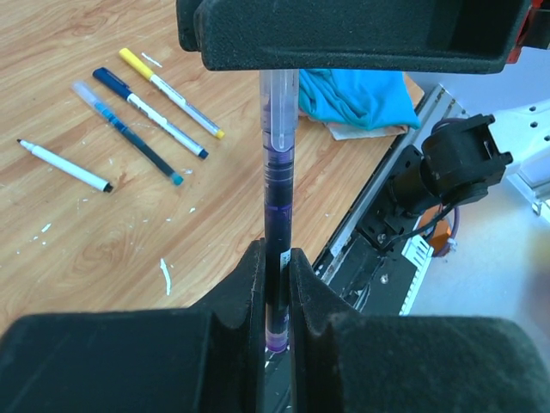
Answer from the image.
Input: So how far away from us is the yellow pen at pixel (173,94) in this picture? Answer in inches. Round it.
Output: Approximately 15 in.
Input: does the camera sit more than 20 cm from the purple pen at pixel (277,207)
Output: Nope.
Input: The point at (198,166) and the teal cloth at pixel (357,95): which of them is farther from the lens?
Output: The teal cloth at pixel (357,95).
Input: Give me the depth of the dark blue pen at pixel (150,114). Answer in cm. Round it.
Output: Approximately 35 cm.
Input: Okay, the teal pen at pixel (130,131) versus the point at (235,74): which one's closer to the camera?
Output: The teal pen at pixel (130,131).
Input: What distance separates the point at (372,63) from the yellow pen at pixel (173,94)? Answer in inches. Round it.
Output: Approximately 13 in.
